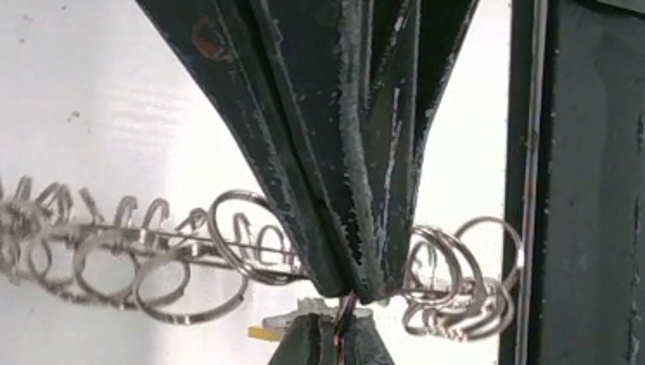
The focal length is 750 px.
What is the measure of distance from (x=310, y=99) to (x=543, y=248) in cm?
33.0

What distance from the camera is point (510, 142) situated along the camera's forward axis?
40.5 cm

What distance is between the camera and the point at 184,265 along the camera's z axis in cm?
32.8

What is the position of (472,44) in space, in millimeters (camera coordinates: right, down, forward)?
(78, -71, 392)

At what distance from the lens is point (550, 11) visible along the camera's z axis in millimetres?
418

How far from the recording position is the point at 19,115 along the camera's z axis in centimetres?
31.1

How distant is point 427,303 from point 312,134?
276 millimetres

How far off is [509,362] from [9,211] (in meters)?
0.259

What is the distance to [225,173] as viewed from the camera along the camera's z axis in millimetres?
338

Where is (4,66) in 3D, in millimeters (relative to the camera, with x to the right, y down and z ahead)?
(-128, -46, 311)

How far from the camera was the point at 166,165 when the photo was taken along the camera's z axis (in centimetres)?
33.0

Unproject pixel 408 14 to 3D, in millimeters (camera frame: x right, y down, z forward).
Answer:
(14, -26, 120)

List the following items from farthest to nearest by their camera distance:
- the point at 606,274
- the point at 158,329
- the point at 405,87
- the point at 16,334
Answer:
the point at 606,274
the point at 158,329
the point at 16,334
the point at 405,87

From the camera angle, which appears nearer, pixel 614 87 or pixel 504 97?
pixel 504 97

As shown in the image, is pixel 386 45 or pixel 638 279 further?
pixel 638 279

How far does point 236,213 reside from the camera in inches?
13.30

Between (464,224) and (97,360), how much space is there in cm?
18.7

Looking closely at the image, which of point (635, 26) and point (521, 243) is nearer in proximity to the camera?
point (521, 243)

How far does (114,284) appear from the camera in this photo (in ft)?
1.042

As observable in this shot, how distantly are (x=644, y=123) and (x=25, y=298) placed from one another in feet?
1.116

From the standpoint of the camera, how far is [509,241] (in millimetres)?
397

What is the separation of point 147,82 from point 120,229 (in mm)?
64

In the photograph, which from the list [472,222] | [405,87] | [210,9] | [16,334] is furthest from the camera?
[472,222]
